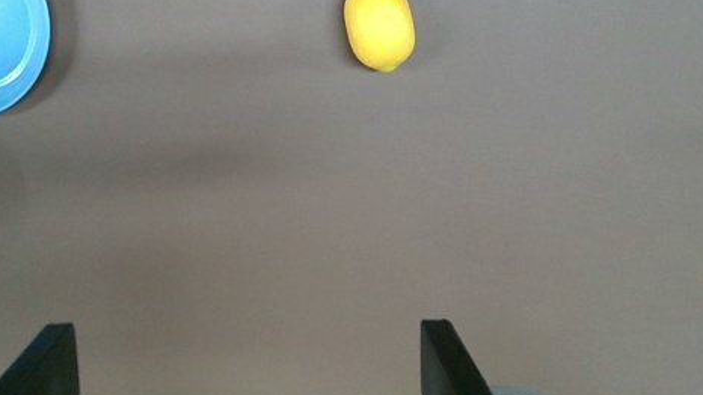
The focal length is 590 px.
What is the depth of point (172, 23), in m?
0.580
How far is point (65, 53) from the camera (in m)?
0.593
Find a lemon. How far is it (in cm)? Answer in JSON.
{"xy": [380, 27], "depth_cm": 51.0}
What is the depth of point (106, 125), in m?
0.609
